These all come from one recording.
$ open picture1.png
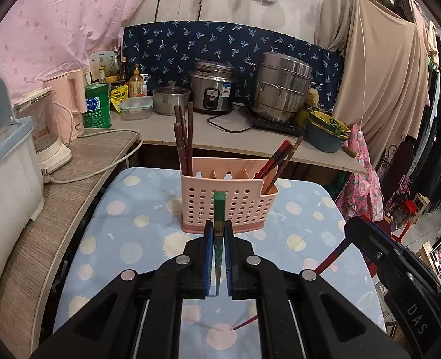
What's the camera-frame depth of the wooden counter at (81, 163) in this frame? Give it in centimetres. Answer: 37.9 centimeters or so.
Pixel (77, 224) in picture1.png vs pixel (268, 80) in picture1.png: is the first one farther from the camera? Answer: No.
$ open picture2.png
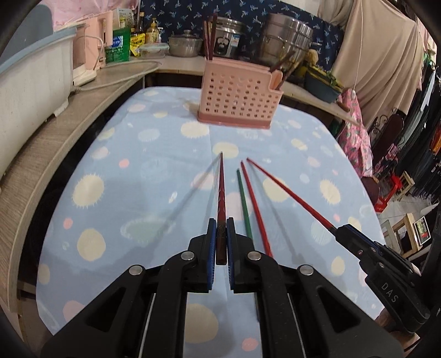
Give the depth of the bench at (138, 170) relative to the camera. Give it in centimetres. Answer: About 25.4 centimeters.
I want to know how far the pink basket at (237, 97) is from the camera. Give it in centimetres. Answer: The camera is 33.5 centimeters from the pink basket at (237, 97).
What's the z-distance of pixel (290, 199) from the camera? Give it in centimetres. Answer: Depth: 27.5 centimeters.
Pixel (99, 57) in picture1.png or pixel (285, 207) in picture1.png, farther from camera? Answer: The more distant is pixel (99, 57) in picture1.png.
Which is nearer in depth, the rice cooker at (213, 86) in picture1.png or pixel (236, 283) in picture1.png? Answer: Pixel (236, 283) in picture1.png is in front.
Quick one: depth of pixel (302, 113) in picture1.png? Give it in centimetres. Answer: It's 85.5 centimeters away.
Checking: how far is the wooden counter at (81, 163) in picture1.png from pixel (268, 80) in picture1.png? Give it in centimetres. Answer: The distance is about 76.9 centimeters.
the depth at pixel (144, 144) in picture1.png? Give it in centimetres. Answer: Somewhere near 68.6 centimeters.
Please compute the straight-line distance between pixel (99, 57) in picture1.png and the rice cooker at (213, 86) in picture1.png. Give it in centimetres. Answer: I get 67.6 centimeters.
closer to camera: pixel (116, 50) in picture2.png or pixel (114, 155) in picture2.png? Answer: Pixel (114, 155) in picture2.png is the nearer one.
